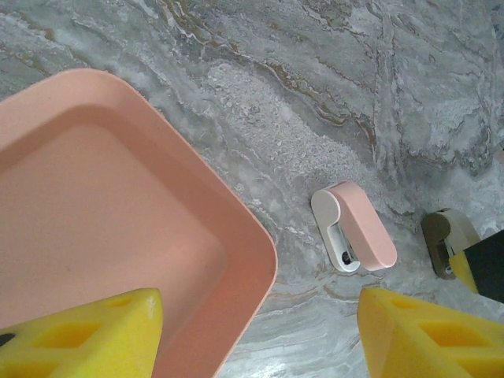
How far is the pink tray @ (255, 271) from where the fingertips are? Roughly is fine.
72 mm.
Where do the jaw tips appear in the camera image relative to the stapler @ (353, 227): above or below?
Below.
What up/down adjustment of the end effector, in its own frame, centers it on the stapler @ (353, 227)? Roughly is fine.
41 mm down.
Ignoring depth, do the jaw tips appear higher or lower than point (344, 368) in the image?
Higher.
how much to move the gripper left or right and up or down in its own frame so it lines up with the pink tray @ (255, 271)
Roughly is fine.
2 mm left / 39 mm down.
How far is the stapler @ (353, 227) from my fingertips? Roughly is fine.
132 mm.
